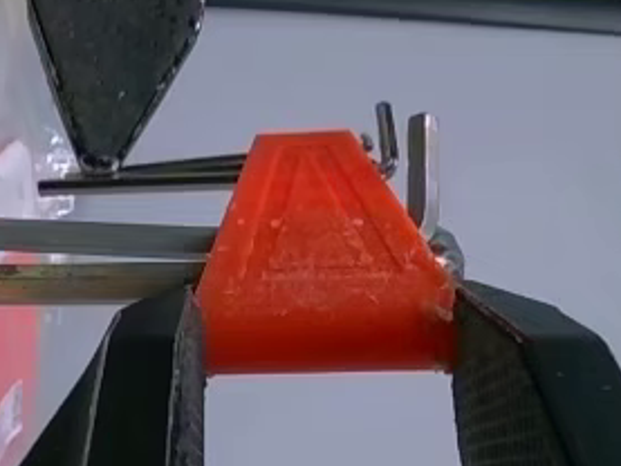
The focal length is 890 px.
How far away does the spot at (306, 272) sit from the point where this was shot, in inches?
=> Around 4.0 inches.
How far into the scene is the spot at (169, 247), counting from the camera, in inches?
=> The camera is 4.8 inches from the spot at (169, 247).
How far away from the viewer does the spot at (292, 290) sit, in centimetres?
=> 9.9 centimetres or so.
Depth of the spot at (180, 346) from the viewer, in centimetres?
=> About 8.2 centimetres from the camera.
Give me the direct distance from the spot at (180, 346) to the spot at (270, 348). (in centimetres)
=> It comes to 1.6 centimetres.
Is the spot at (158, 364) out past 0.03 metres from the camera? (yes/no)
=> yes
